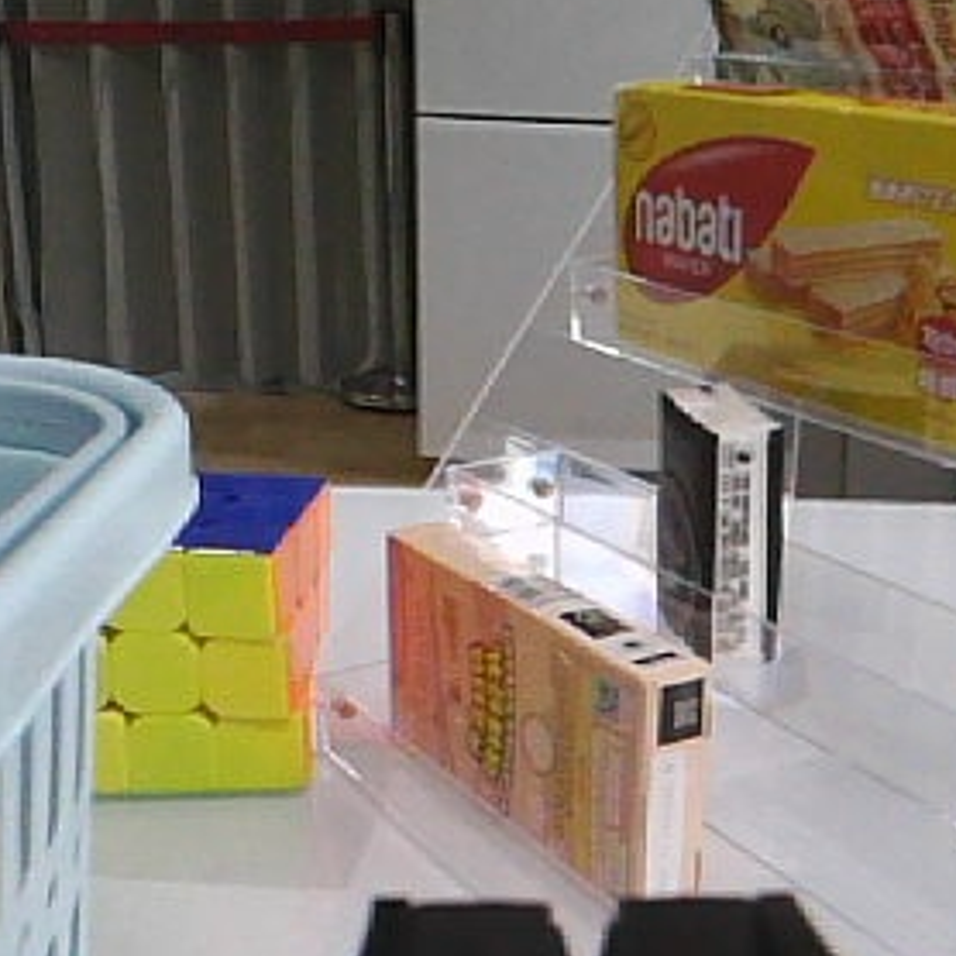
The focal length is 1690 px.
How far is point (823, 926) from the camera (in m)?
0.514
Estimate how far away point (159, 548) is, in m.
0.321
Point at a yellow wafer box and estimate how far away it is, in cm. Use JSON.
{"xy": [875, 245], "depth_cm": 49.1}
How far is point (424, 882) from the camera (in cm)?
53.5
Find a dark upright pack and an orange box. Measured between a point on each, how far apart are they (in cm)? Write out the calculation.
Dark upright pack: pixel (727, 517), depth ≈ 49.2 cm
Orange box: pixel (538, 703), depth ≈ 51.9 cm
Gap in the image plane ≈ 7.9 cm
Depth gap = 51.9 - 49.2 = 2.7 cm
Total distance = sqrt(gap in the image plane^2 + depth gap^2) = sqrt(7.9^2 + 2.7^2) = 8.3 cm
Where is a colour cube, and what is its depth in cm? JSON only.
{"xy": [225, 658], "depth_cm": 56.3}
